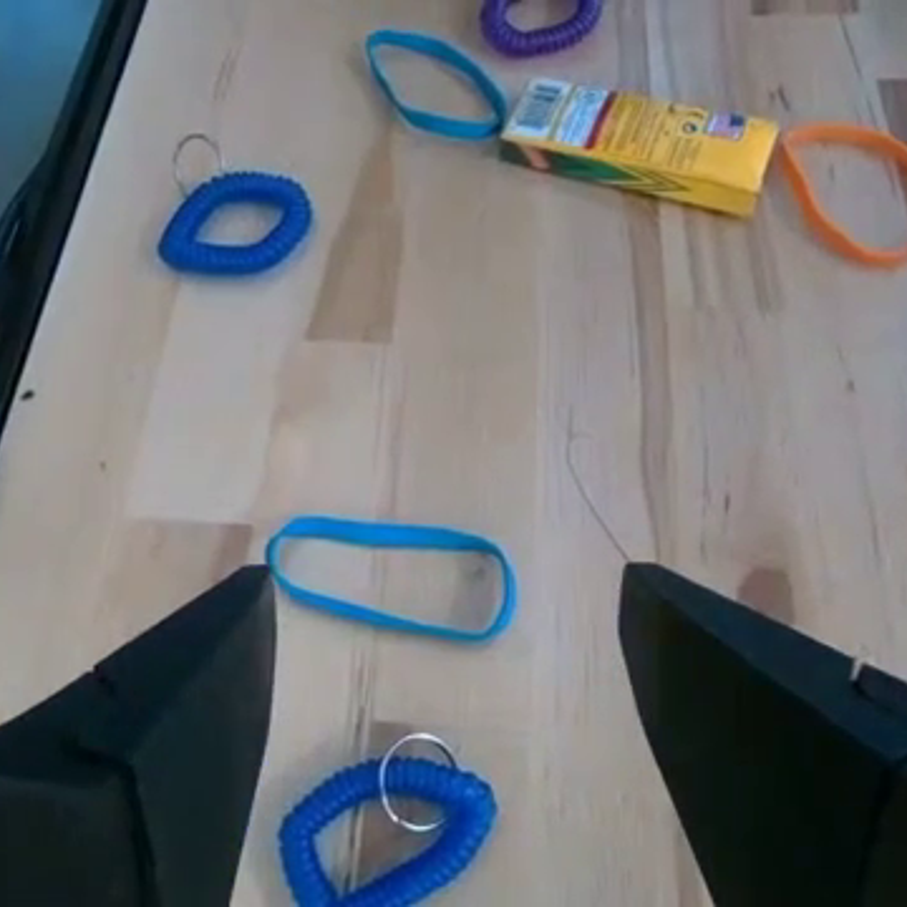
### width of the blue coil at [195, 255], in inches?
Approximately 2.1 inches

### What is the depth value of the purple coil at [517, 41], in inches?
Approximately 13.4 inches

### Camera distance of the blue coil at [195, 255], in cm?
Approximately 30.1 centimeters

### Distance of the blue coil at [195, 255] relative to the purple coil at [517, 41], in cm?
Approximately 16.4 centimeters

